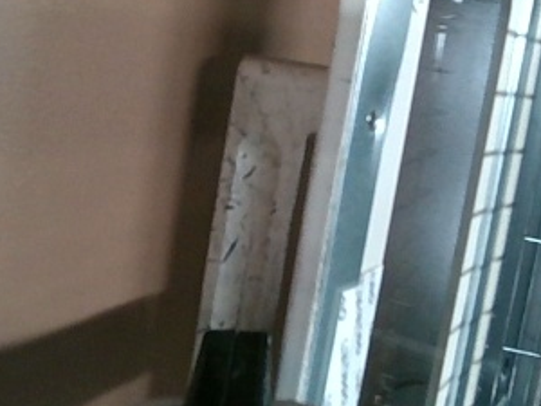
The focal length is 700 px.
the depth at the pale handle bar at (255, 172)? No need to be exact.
17 cm.
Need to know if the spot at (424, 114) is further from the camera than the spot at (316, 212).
Yes.
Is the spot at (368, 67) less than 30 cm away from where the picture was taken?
Yes.
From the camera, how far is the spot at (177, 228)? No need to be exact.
19 cm.
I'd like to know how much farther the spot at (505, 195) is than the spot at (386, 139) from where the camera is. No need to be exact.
14 cm.
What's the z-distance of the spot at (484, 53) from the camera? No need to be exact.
25 cm.
